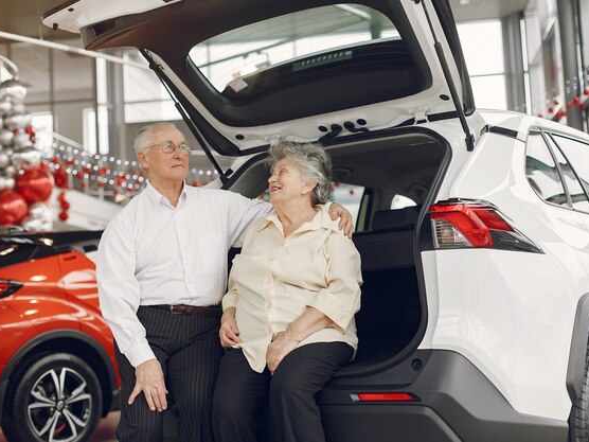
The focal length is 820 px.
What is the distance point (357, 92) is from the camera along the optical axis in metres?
3.07

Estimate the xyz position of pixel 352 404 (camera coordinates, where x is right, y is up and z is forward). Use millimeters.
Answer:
(171, -544, 2442)

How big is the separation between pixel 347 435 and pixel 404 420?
8.0 inches

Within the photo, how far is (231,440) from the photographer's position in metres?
2.62

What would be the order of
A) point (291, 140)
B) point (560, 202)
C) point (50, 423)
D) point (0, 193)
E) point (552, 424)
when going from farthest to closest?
point (0, 193), point (50, 423), point (291, 140), point (560, 202), point (552, 424)

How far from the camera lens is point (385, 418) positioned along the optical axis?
235 centimetres

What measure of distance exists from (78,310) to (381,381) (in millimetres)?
2753

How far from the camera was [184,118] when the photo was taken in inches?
138

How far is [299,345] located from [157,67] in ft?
4.14

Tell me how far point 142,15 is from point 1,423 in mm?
2626

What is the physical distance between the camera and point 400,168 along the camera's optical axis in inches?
166

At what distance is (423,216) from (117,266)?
1.09 m

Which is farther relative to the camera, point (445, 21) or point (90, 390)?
point (90, 390)

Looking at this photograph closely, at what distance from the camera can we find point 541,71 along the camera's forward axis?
16.6 metres

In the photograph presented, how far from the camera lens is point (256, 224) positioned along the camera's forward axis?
2991 mm

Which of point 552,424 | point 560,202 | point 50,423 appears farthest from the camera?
point 50,423

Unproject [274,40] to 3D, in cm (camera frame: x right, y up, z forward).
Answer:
(-7, 66, 302)

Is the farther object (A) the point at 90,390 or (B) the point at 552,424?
(A) the point at 90,390

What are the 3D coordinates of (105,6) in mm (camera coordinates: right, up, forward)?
(-600, 679, 2613)

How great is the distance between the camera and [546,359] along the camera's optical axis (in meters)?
2.37

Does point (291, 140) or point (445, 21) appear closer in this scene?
point (445, 21)

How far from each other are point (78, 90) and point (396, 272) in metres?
18.5

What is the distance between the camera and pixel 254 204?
324 cm
